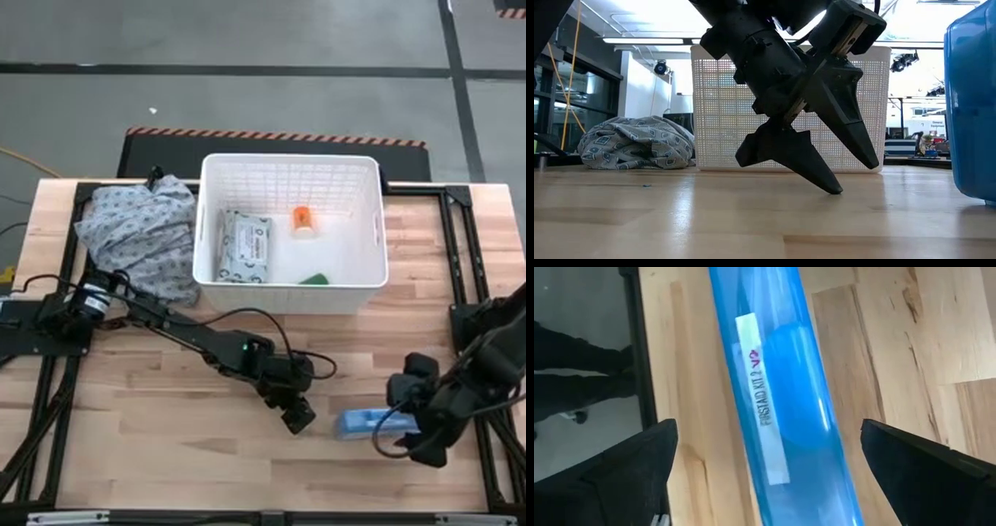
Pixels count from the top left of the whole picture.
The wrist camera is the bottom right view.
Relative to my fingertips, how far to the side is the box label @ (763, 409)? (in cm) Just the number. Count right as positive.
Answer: -0.4
